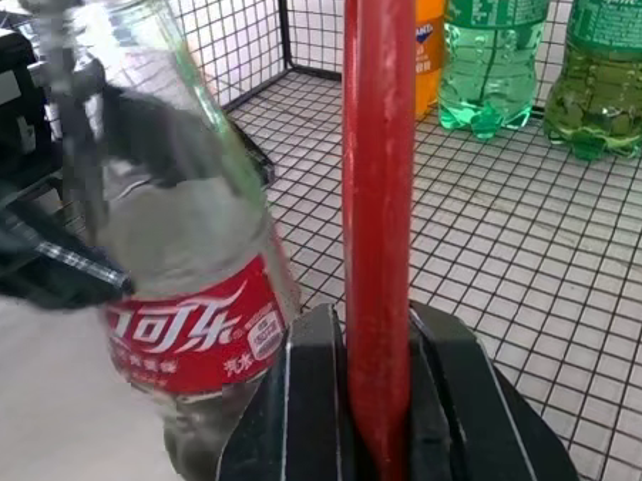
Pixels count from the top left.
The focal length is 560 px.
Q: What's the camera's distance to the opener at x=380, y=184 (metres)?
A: 0.058
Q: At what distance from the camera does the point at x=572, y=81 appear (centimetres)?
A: 32.1
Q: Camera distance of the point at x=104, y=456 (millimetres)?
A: 213
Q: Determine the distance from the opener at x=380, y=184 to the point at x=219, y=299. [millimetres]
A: 89
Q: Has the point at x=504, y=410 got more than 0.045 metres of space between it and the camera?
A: yes
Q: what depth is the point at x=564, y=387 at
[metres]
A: 0.221
